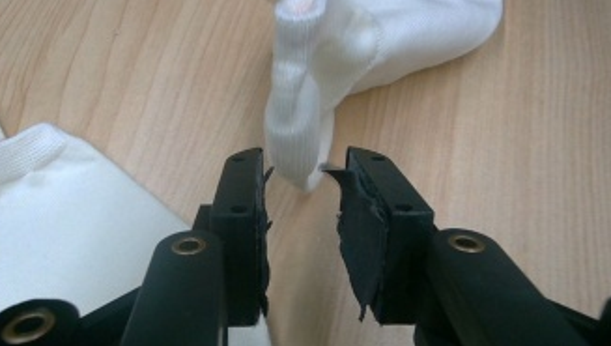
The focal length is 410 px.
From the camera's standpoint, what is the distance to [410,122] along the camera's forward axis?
0.160m

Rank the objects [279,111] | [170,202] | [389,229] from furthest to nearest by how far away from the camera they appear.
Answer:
[170,202] → [279,111] → [389,229]

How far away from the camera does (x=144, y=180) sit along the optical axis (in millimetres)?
146

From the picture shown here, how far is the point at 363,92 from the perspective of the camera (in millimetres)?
167

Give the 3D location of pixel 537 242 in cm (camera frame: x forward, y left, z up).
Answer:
(13.7, -7.6, -2.3)

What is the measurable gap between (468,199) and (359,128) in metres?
0.046

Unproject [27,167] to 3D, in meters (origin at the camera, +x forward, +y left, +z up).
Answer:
(0.143, 0.103, 0.002)

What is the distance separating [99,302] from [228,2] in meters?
0.143

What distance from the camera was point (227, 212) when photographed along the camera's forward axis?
0.081 metres

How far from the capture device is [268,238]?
13.6cm

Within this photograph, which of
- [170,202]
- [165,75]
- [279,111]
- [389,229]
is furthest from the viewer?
[165,75]

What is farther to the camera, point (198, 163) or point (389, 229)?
point (198, 163)

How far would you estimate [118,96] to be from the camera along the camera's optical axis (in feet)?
0.543

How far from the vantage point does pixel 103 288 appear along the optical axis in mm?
125

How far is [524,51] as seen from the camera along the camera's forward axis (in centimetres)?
17.8

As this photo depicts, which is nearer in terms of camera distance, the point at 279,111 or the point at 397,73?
the point at 279,111

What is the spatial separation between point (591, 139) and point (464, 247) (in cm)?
11.5

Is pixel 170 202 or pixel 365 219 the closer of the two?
pixel 365 219

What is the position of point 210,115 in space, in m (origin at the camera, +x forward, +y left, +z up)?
(0.161, 0.038, 0.023)

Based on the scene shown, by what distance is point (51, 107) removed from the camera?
0.163m

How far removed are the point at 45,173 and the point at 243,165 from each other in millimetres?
90

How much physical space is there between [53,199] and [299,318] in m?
0.098

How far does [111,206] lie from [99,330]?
8.5cm
